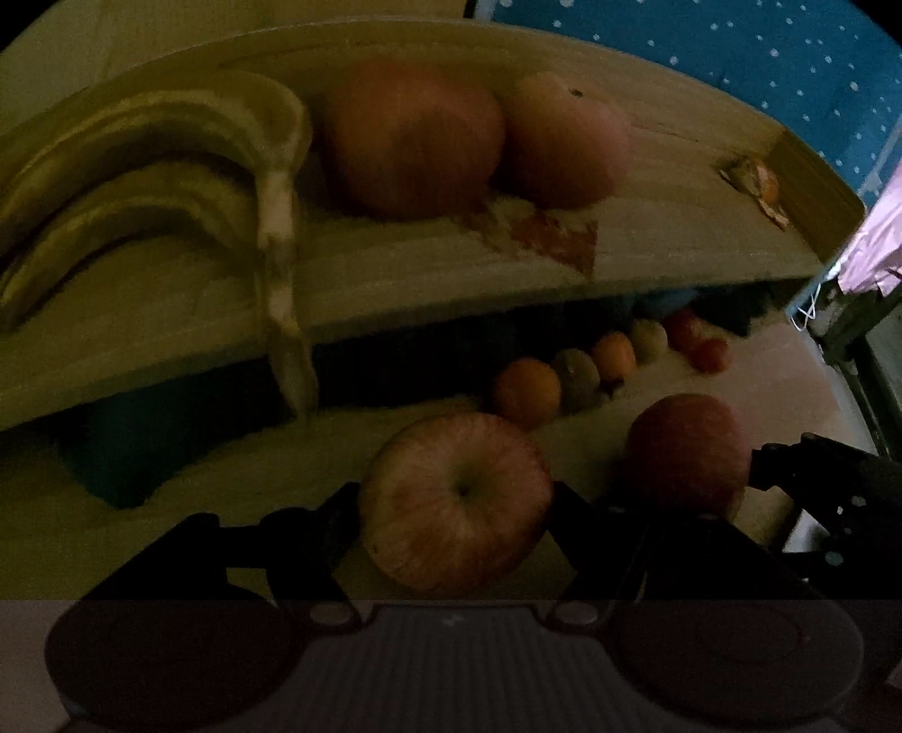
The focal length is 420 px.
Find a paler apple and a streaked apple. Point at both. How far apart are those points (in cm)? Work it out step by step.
Paler apple: pixel (567, 141), depth ≈ 13.9 cm
Streaked apple: pixel (457, 499), depth ≈ 12.7 cm
Gap across the image ≈ 13.8 cm
Depth gap = 13.9 − 12.7 = 1.2 cm
Straight-line distance = √(gap across the image² + depth gap²) = √(13.8² + 1.2²) = 13.9 cm
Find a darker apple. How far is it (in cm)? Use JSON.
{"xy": [415, 136], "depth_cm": 11.8}
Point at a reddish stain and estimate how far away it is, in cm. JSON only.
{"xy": [542, 234], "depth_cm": 16.5}
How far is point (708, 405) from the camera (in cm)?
14.9
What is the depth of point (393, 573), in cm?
12.2
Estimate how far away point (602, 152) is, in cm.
14.3
